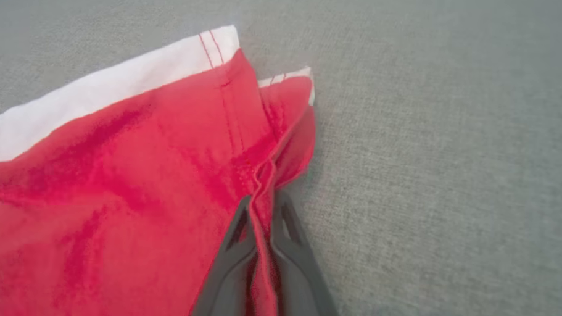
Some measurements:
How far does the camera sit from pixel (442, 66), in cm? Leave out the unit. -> 15.2
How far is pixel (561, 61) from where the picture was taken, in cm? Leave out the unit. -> 14.2
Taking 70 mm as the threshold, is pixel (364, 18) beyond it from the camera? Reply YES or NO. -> YES
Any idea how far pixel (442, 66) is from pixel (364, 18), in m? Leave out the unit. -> 0.058
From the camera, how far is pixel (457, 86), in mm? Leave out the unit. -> 143
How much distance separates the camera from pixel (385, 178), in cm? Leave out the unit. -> 12.3
